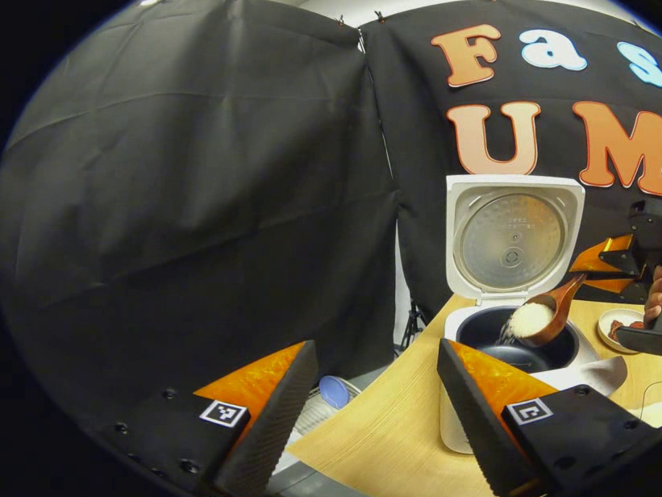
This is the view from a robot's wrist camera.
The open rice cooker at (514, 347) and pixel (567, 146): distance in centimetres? 67.6 cm.
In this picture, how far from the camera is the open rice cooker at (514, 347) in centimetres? 39.4 cm.
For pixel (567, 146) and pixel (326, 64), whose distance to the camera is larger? Pixel (326, 64).
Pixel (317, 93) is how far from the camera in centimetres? 71.0 cm.
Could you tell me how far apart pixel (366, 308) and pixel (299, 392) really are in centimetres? 96.9 cm.
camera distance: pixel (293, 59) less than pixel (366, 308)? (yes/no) Yes.
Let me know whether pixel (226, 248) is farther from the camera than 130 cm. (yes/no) No.
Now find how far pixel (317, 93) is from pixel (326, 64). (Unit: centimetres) 19.9 cm.
